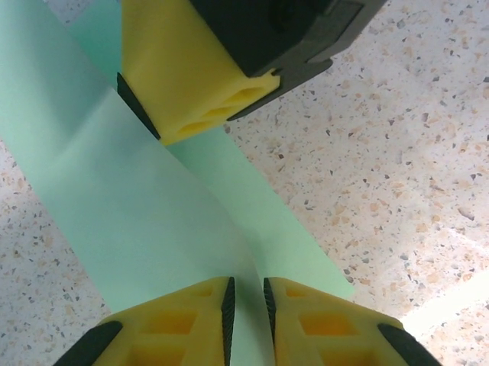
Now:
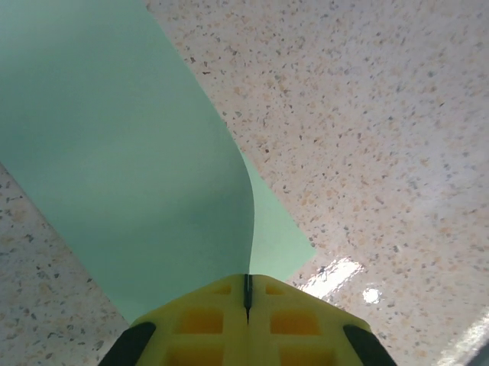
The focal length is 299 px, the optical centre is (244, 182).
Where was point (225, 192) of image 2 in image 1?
[230, 212]
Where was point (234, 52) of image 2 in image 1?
hidden
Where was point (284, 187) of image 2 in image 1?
[306, 202]
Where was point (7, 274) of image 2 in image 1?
[43, 293]
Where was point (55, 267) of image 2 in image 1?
[76, 290]
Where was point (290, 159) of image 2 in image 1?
[314, 164]
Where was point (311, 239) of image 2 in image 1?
[347, 271]
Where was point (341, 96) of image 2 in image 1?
[391, 62]
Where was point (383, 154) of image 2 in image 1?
[472, 140]
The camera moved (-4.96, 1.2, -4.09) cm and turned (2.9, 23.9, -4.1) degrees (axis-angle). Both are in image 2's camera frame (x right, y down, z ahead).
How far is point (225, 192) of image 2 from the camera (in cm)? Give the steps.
In image 1: (230, 212)
Lens distortion: small
With the camera's turn undone = (230, 212) rotated by (-2.9, -23.9, 4.1) degrees = (91, 226)
Disparity in x = 91 − 225 = -134 px
Pixels from centre = 91 − 244 = -153 px
Depth = (focal length × move right − pixels from centre × move ahead) ÷ disparity = (299 × (-4.96) − (-153) × (-4.09)) ÷ (-134) = (-1483.04 − 625.77) ÷ (-134) = -2108.81 ÷ (-134) = 15.7 cm
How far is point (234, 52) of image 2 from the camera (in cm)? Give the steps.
In image 1: hidden, so can't triangulate
Depth ≈ 16.9 cm
